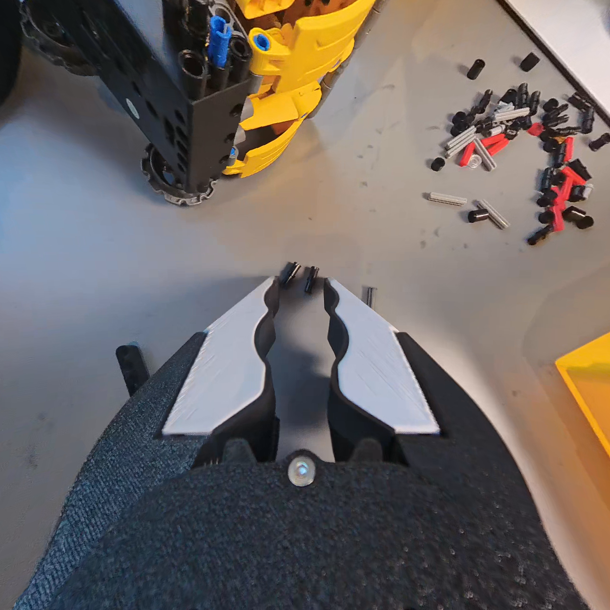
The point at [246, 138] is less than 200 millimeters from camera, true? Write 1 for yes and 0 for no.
1

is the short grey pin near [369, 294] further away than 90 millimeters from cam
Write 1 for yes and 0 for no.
1

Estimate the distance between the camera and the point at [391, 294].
157 millimeters.

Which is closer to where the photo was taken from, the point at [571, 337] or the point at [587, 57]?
The point at [571, 337] is closer to the camera.

